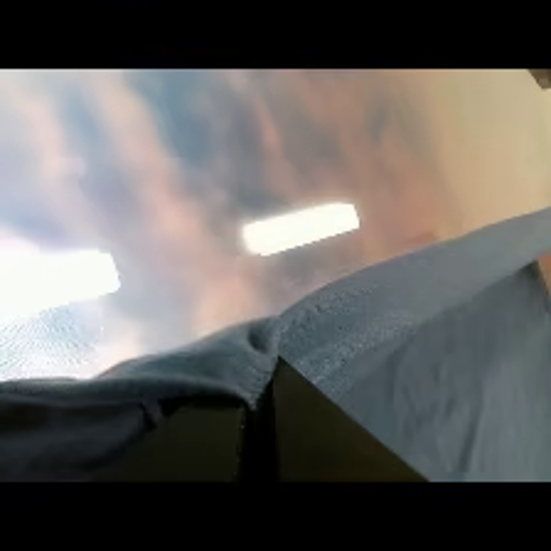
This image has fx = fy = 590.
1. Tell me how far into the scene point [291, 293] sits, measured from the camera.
33.7 cm from the camera.
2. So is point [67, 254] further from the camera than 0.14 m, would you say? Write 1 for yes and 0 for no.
1
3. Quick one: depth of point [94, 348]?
About 24.1 cm.
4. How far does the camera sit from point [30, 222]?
About 23.4 cm from the camera.
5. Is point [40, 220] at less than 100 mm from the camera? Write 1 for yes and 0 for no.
0
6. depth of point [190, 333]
Maybe 27.8 cm.
